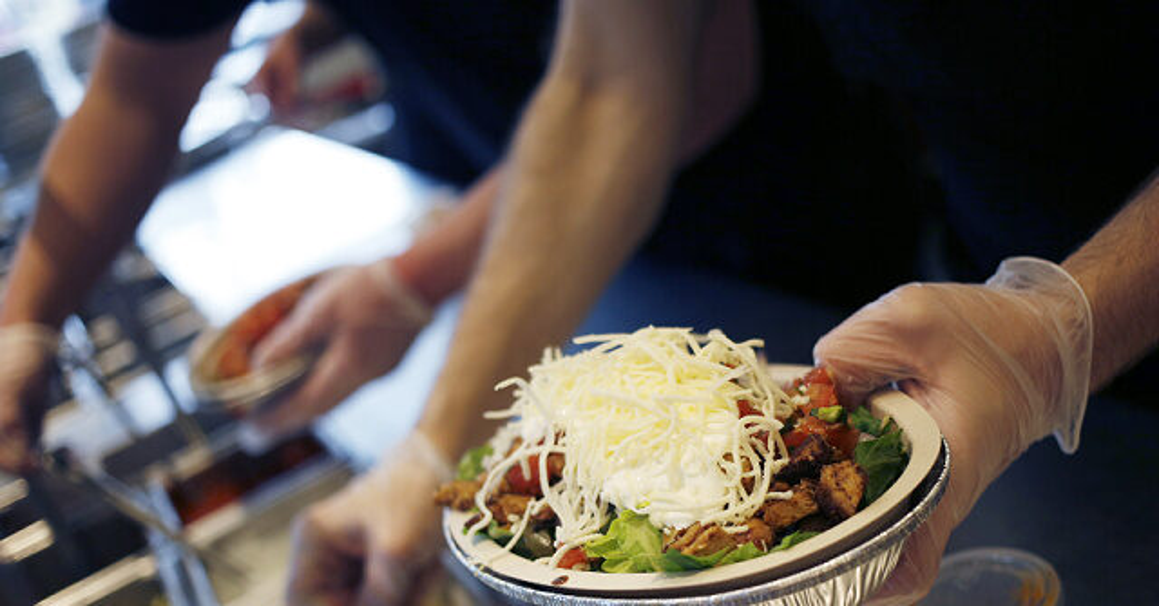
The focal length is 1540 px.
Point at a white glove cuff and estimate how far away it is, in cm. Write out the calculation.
Pixel: (1063, 333)
Edges: (1038, 259), (1076, 449)
Size in pixels = √((1076 − 1038)² + (449 − 259)²) = 194 px
Actual size ≈ 8.0 cm
Distance = focal length × actual size / size in pixels = 1540 × 8.0 / 194 = 63.5 cm
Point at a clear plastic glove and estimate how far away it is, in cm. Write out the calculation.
Pixel: (341, 340)
Edges: (249, 438), (399, 281)
Size in pixels = √((399 − 249)² + (438 − 281)²) = 217 px
Actual size ≈ 15.7 cm
Distance = focal length × actual size / size in pixels = 1540 × 15.7 / 217 = 111.4 cm
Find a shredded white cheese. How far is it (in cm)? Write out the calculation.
Pixel: (645, 433)
Edges: (493, 444), (790, 411)
Size in pixels = √((790 − 493)² + (444 − 411)²) = 299 px
Actual size ≈ 11.1 cm
Distance = focal length × actual size / size in pixels = 1540 × 11.1 / 299 = 57.2 cm
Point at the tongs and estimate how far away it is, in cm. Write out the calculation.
Pixel: (129, 507)
Edges: (44, 453), (245, 577)
Size in pixels = √((245 − 44)² + (577 − 453)²) = 236 px
Actual size ≈ 14.8 cm
Distance = focal length × actual size / size in pixels = 1540 × 14.8 / 236 = 96.6 cm
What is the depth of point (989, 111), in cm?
83.3
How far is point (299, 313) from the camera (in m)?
1.114
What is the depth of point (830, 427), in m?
0.575
